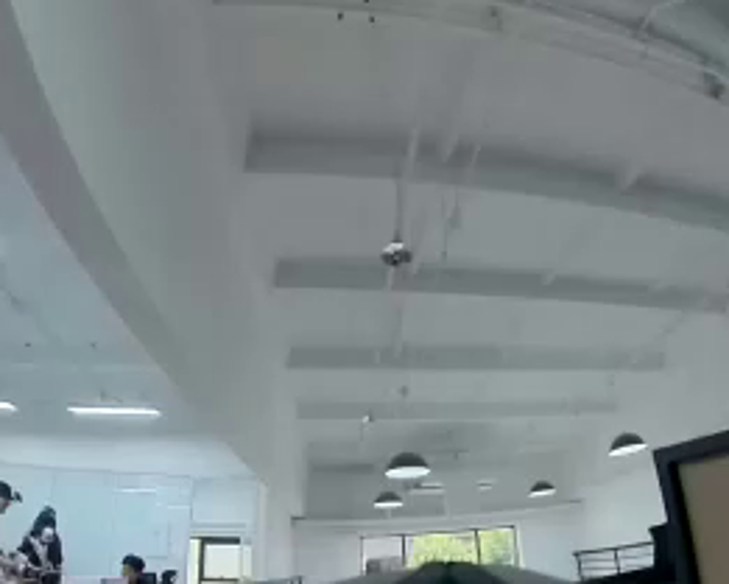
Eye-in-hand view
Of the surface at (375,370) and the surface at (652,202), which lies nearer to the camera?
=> the surface at (652,202)
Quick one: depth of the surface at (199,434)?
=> 17.4 feet
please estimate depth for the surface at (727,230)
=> 9.5 feet
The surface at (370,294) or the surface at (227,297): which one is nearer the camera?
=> the surface at (227,297)
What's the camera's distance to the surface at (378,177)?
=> 9.2 feet
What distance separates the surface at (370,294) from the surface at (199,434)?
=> 10.2 feet
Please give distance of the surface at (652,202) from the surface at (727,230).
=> 2.8 feet
